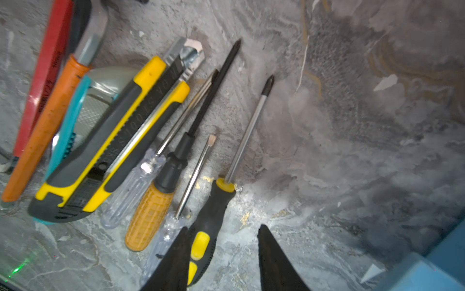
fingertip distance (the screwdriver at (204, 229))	1 inch
